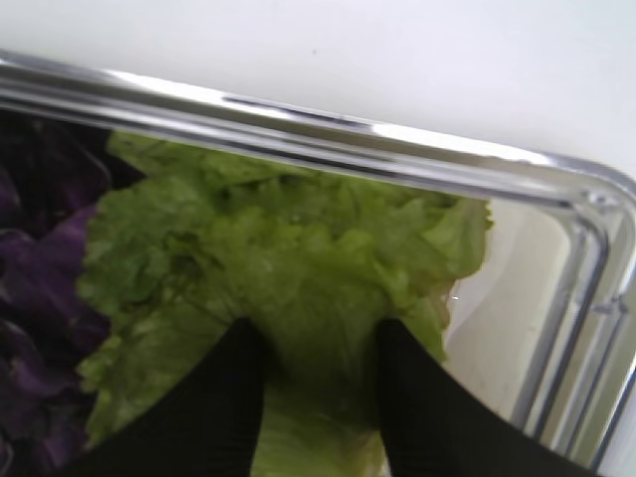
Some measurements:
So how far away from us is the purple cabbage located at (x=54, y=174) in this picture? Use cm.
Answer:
11.2 centimeters.
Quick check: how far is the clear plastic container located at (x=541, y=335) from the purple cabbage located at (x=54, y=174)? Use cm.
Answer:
13.6 centimeters.
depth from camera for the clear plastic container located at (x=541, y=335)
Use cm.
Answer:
14.3 centimeters.
